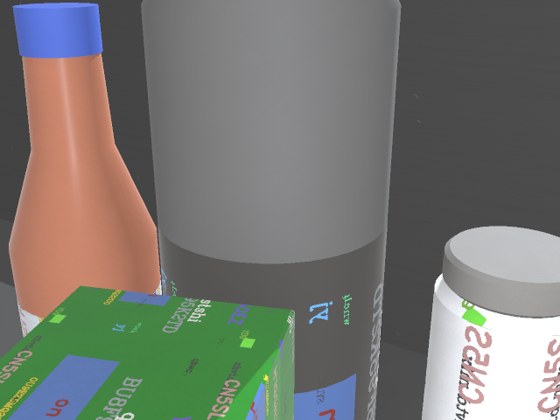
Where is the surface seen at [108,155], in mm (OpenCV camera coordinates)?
(-67, -21, 252)

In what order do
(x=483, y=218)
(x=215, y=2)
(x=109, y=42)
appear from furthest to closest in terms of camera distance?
1. (x=109, y=42)
2. (x=483, y=218)
3. (x=215, y=2)

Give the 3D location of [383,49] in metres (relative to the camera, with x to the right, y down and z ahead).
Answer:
(0.032, -0.050, 0.201)

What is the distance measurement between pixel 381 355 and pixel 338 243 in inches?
9.37

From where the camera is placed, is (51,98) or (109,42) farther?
(109,42)

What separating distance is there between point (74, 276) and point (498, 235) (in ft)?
0.58

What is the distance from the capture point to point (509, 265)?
251 mm

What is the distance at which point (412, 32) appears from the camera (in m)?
0.60

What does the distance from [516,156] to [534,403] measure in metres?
0.37

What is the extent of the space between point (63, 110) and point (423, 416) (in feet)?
0.67

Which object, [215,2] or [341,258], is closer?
[215,2]

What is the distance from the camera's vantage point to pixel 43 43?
0.747 feet

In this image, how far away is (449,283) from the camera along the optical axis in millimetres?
261

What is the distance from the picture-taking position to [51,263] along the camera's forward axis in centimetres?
24.4

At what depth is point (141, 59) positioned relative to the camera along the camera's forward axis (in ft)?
2.61

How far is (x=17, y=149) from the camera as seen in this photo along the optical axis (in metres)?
0.99

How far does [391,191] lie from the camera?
0.67 meters

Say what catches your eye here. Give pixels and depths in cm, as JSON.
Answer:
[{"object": "bottle", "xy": [73, 172], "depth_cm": 24.3}]
